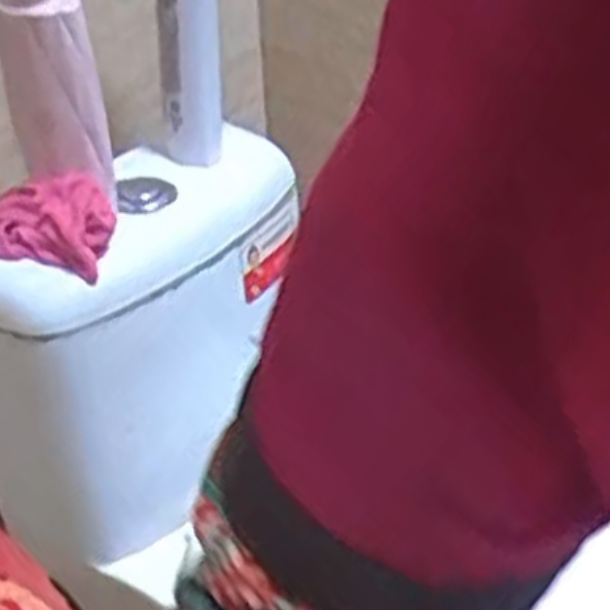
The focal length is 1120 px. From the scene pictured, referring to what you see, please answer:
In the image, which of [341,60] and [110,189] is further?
[341,60]

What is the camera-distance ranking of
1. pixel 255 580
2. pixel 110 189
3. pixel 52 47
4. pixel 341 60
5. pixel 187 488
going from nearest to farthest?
pixel 255 580, pixel 52 47, pixel 110 189, pixel 187 488, pixel 341 60

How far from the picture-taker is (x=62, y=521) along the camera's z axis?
100.0cm

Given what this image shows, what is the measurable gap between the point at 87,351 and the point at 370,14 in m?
0.547

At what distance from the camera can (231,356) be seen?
3.500 ft

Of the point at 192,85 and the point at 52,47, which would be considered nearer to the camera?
the point at 52,47

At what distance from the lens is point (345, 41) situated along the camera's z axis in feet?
4.052

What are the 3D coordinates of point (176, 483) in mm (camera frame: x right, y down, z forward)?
(-122, 170, 1061)

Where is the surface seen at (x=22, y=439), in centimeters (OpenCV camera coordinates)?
(-25.2, 12.0, 100.4)

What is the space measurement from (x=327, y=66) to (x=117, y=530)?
1.791ft

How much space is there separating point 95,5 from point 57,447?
404 mm

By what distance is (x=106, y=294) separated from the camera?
93.5cm

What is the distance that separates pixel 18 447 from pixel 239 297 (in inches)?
9.52

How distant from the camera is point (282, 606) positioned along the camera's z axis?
0.908 ft

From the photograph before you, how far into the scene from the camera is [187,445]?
1053mm

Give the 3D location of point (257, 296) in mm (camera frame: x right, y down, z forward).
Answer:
(-46, -8, 1080)

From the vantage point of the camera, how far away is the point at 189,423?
104.8 centimetres

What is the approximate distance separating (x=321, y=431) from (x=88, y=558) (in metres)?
0.805

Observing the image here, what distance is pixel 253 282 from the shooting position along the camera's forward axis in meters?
1.078

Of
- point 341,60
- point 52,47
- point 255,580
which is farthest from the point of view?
point 341,60

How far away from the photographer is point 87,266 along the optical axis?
3.024 ft

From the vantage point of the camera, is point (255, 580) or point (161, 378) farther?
point (161, 378)

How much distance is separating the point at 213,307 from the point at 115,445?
0.153 meters
